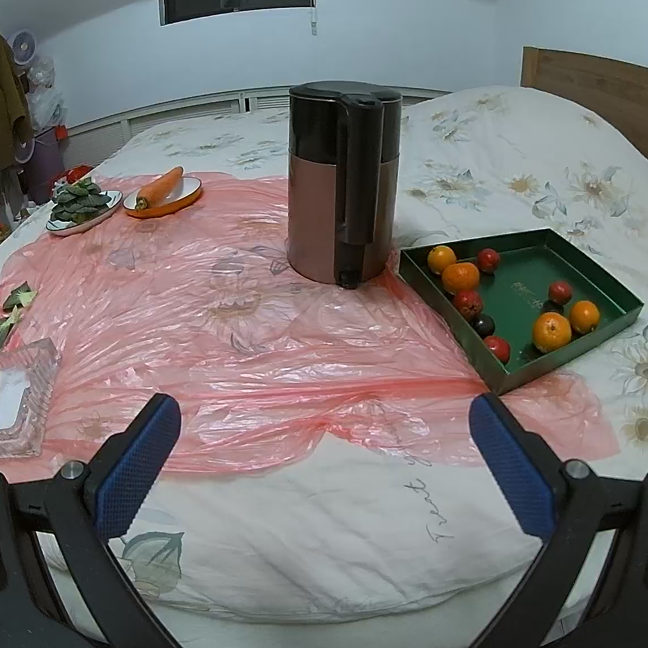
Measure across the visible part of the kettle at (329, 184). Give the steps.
True size ≈ 12.8 cm
Edges: (289, 184), (396, 185)
Size in pixels = √((396 - 289)² + (185 - 184)²) = 107 px
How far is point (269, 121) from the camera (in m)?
1.239
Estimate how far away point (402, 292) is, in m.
0.393
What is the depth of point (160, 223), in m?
0.548
